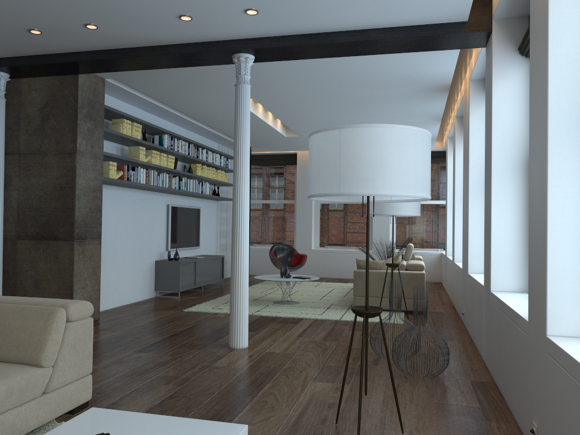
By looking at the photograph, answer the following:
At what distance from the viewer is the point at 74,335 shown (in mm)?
3092

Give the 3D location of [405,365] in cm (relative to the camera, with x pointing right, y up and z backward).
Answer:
(101, -129, -440)

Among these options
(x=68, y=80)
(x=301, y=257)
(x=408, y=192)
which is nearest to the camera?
(x=408, y=192)

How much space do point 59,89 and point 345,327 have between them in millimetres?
4360

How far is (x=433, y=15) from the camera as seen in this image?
13.9 ft

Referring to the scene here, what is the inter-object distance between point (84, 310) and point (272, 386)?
146 cm

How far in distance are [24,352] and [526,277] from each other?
374 centimetres

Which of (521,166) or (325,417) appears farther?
(521,166)

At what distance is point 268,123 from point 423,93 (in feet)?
9.99

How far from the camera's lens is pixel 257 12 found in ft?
13.8

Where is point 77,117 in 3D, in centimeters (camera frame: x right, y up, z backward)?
(-243, 114, -575)

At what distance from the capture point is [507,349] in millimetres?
3453

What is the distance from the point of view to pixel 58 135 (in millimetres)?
5802

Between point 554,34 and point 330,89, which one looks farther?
point 330,89

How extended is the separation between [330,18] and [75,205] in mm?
3496

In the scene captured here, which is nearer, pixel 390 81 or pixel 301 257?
pixel 390 81

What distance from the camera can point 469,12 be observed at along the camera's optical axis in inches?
164

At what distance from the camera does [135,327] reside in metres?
5.82

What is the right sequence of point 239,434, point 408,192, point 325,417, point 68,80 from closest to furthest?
point 239,434 → point 408,192 → point 325,417 → point 68,80

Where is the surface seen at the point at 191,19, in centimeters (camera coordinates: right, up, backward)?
(-86, 172, -438)

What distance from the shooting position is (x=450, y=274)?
8.69 meters

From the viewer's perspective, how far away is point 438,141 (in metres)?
11.3

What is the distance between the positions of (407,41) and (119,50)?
2881mm
